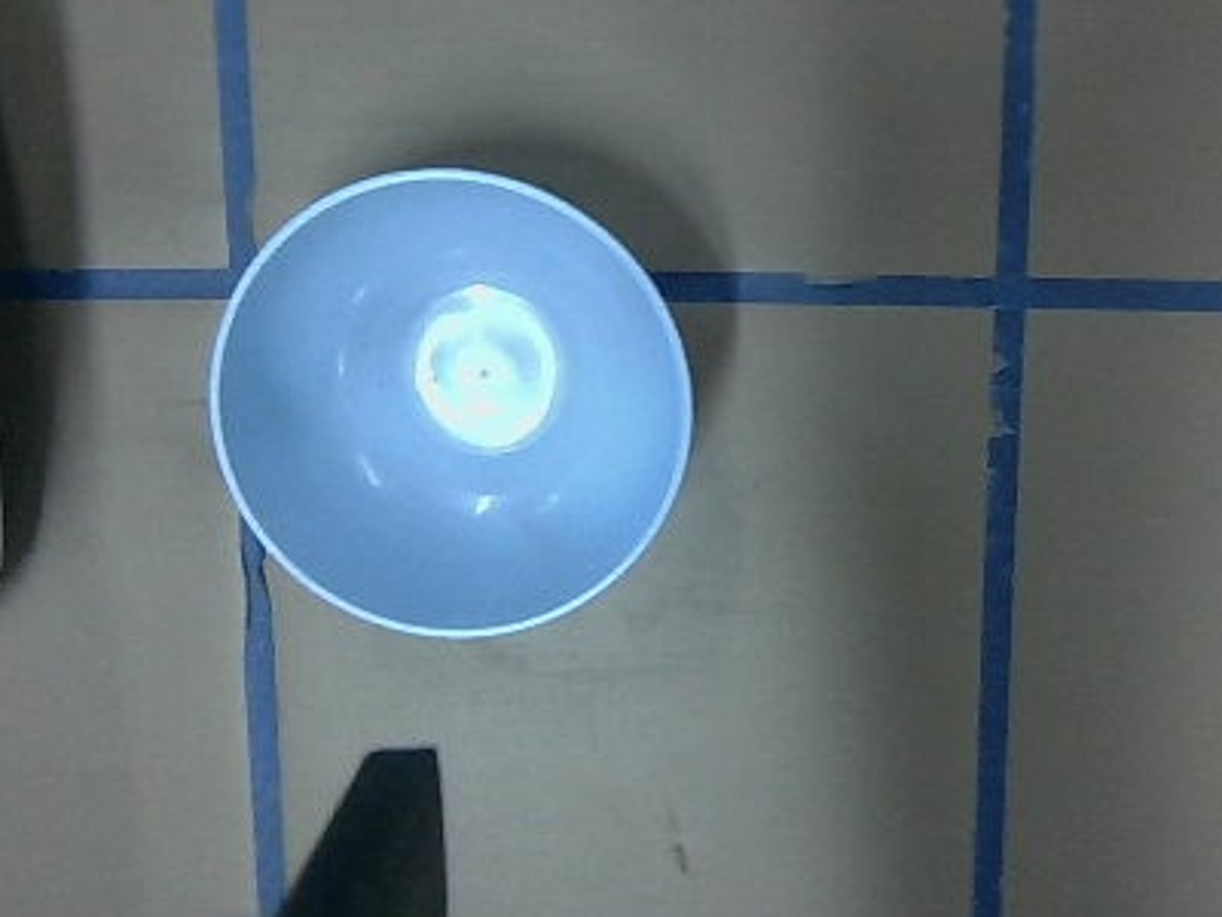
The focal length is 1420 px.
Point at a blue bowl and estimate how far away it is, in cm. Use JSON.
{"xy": [450, 386], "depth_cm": 45.6}
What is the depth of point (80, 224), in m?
0.455
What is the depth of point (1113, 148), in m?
0.442
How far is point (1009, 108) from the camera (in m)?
0.441
